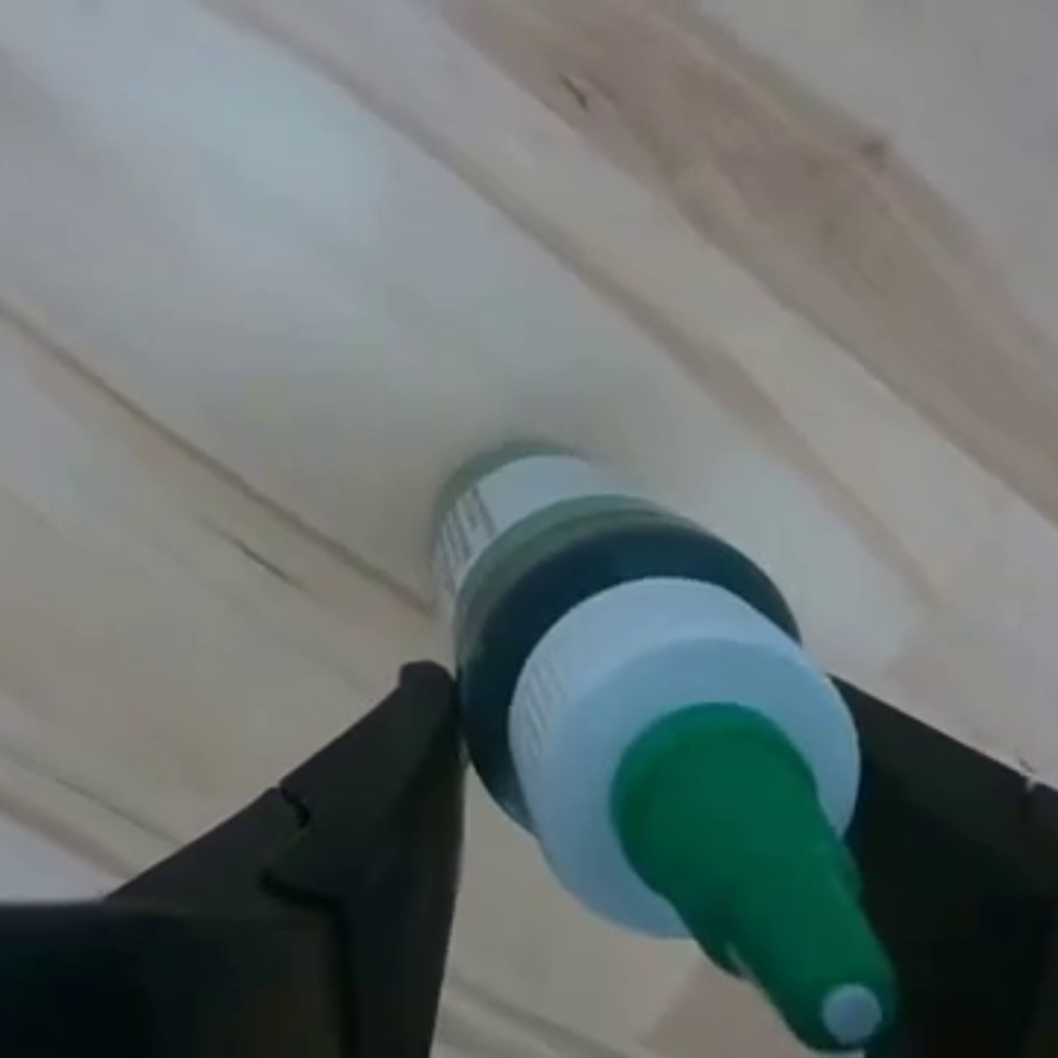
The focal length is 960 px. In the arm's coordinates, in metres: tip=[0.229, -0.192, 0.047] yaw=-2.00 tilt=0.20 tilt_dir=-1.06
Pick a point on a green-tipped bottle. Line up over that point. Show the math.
Green-tipped bottle: at (612, 706)
Spot straight below the gripper: (621, 697)
Gap right in the image ≈ -0.008 m
Gap up in the image ≈ 0.013 m
Image right, in the arm's axes = (cos(yaw), sin(yaw)) = (cos(-2.00), sin(-2.00)) = (-0.416, -0.909)
Image up, in the arm's axes = (-sin(yaw), cos(yaw)) = (0.909, -0.416)
Move = gap right × image right + gap up × image up = -0.008 × (-0.416, -0.909) + 0.013 × (0.909, -0.416) = (0.015, 0.002) m
Goal = tip + move = (0.229, -0.192) + (0.015, 0.002) = (0.244, -0.190) m
Length of the move = √(0.015² + 0.002²) = 0.015 m
Lined up before moving (within 0.02 m)? 0.015 < 0.02, so yes
